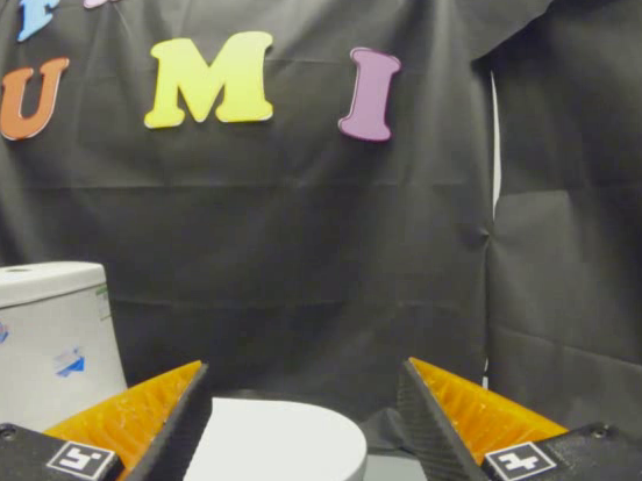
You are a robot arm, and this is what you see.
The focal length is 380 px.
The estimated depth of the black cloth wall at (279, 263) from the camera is 1.050 m.
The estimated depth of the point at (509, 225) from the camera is 0.818 m.
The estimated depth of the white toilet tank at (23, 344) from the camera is 0.439 m.
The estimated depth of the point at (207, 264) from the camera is 1.047 m.
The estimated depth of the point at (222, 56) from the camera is 0.937 m.
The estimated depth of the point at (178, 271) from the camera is 1.050 m.
